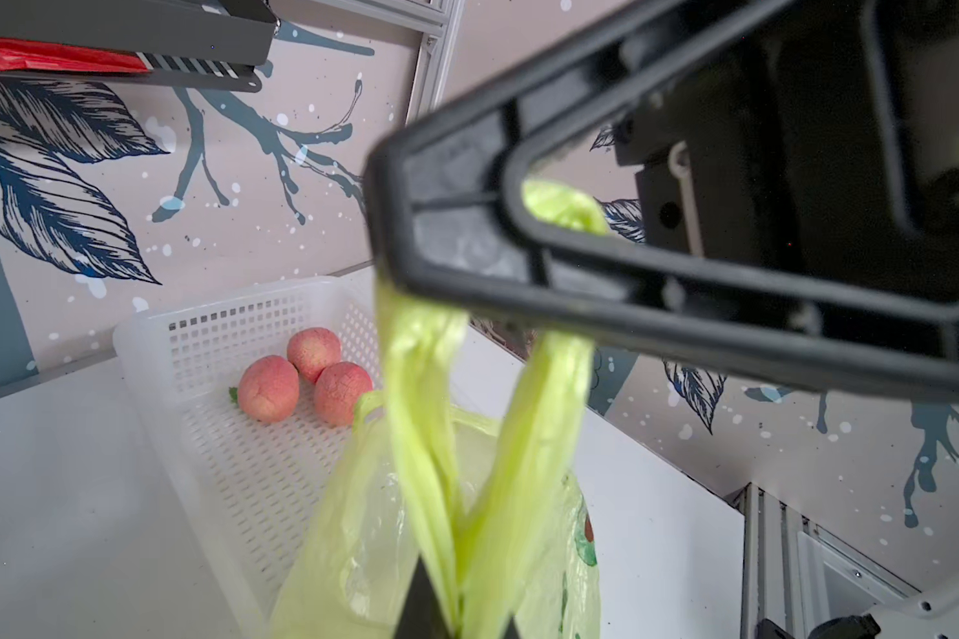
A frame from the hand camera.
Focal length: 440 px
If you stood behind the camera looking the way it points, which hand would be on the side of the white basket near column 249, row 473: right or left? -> left
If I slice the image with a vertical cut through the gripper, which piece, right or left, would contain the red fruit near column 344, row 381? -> left
